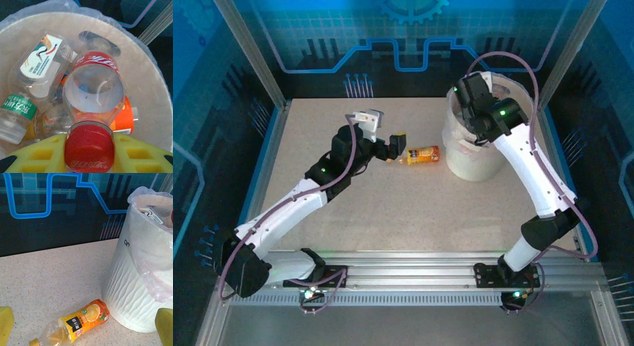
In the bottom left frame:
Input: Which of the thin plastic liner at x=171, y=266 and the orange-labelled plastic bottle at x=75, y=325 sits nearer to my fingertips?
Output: thin plastic liner
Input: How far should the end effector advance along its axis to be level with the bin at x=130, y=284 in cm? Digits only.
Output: 17.8
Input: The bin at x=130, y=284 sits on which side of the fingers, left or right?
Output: right
